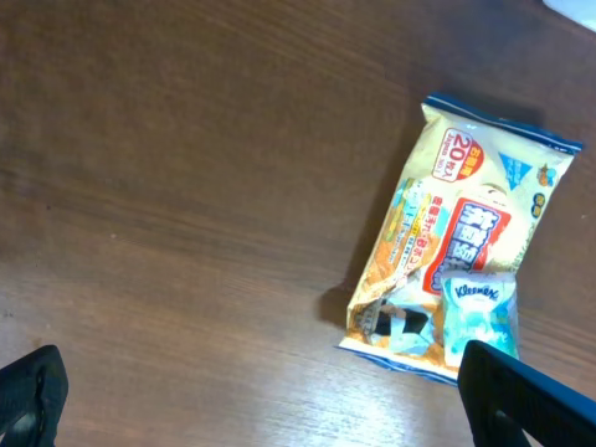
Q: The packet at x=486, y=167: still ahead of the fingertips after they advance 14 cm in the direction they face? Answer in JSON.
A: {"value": true}
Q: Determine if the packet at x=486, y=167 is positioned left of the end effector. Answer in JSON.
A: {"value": false}
